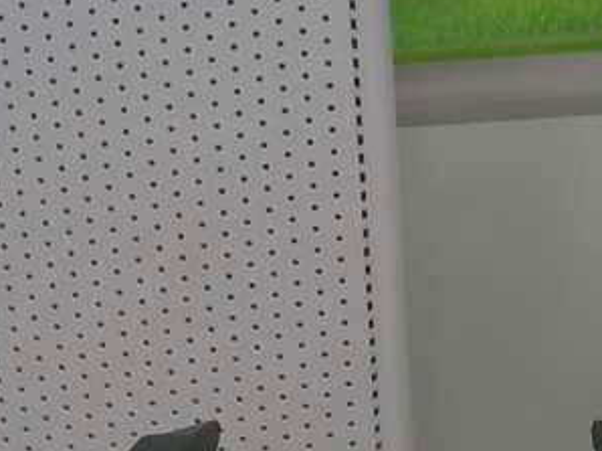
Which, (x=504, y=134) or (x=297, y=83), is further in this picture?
(x=504, y=134)

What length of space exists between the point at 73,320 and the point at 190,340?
0.09 meters

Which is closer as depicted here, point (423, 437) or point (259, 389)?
point (259, 389)

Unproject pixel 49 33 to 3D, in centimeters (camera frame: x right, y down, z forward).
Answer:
(-18.2, -13.9, 59.8)

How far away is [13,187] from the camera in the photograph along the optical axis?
613mm

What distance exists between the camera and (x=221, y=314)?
1.988 feet

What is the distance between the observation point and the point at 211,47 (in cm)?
58.6

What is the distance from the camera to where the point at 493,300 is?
1.11 metres

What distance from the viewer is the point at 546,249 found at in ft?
3.58

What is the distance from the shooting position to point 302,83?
22.87 inches

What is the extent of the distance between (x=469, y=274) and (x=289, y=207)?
58.0cm

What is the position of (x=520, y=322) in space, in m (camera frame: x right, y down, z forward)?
(0.313, 0.139, 1.109)

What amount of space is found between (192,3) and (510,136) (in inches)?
24.36

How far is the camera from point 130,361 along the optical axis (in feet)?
2.03

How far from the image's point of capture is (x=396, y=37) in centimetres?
107.2

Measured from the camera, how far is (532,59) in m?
1.07

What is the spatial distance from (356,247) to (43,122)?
24.9 centimetres

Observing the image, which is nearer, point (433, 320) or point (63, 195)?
point (63, 195)

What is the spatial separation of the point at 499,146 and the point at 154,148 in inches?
24.45

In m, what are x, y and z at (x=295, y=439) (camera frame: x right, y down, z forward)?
(-0.003, 0.166, 0.611)

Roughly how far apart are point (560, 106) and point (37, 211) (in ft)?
2.40
